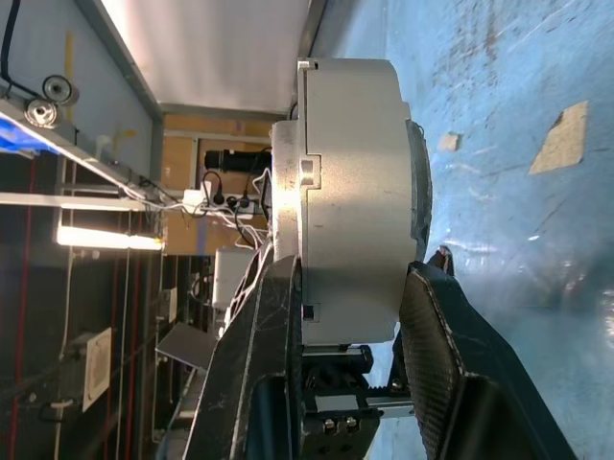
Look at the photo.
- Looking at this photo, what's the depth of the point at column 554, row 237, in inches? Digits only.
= 5.9
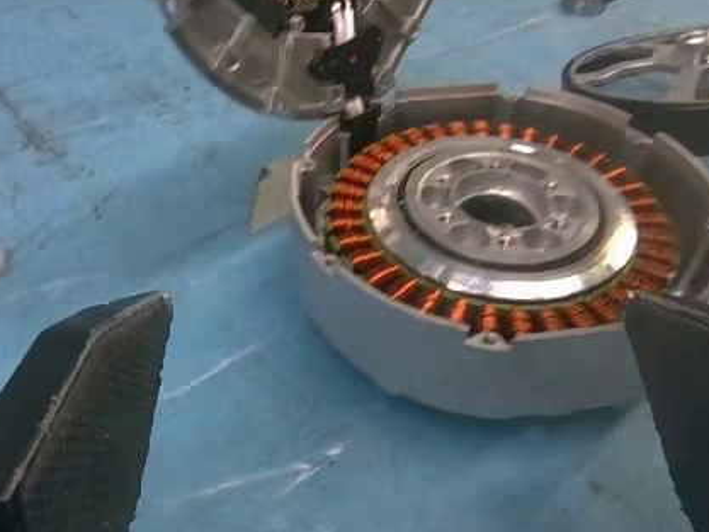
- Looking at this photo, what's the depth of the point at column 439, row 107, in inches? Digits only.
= 7.0
